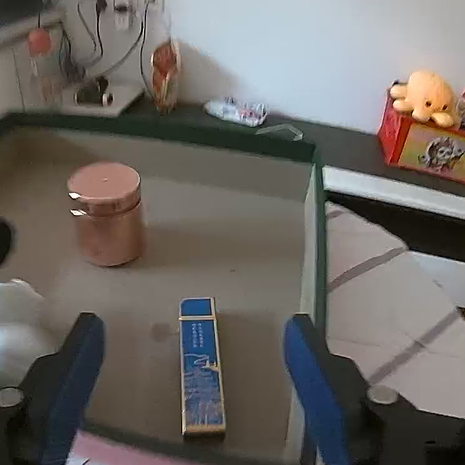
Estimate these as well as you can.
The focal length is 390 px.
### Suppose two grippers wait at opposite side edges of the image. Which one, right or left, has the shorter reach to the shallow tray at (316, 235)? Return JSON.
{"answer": "right"}

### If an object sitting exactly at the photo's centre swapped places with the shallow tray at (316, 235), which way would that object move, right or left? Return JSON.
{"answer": "right"}

